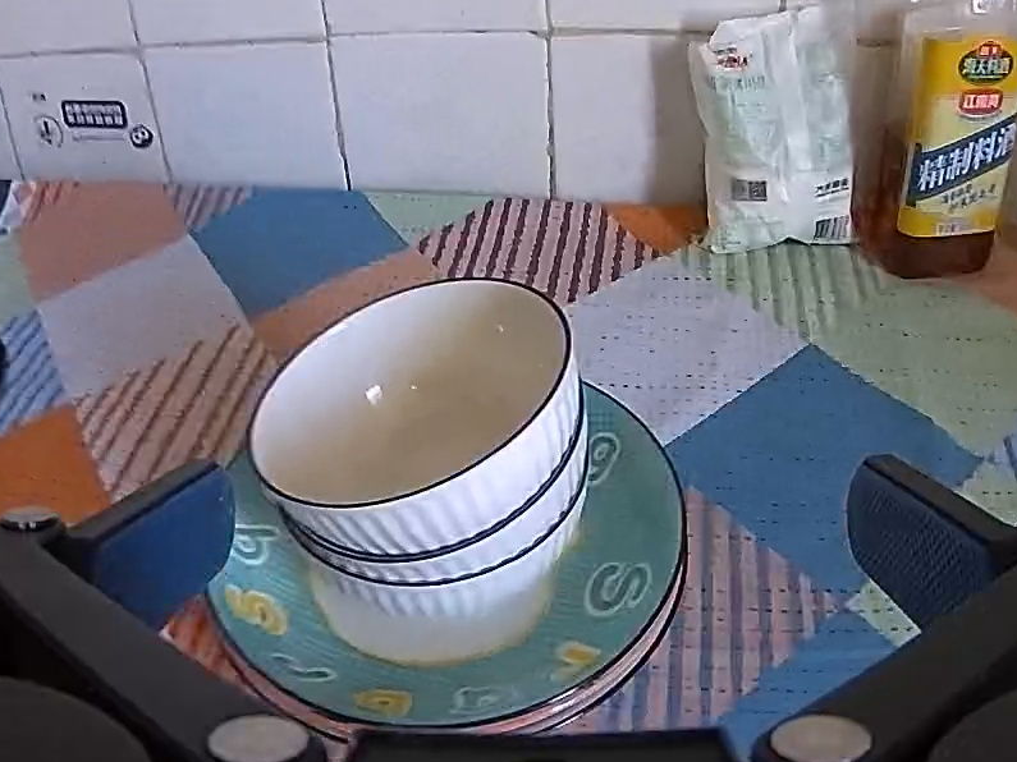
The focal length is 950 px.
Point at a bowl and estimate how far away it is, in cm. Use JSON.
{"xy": [413, 425], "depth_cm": 33.2}
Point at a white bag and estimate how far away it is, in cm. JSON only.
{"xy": [769, 78], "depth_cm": 54.5}
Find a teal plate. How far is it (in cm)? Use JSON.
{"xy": [627, 558], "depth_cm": 35.4}
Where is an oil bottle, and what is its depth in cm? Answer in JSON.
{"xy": [969, 14], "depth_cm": 47.8}
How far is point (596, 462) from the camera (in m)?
0.400
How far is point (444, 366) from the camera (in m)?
0.343
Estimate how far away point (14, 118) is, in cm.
67.1
